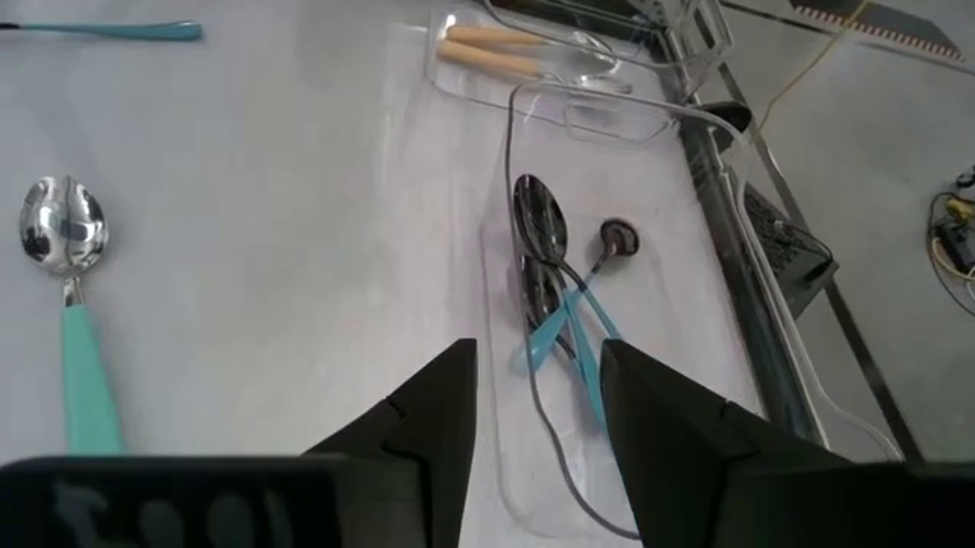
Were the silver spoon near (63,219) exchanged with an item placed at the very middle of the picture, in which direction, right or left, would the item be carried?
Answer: left
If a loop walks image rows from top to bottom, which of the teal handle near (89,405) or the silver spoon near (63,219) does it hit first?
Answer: the silver spoon
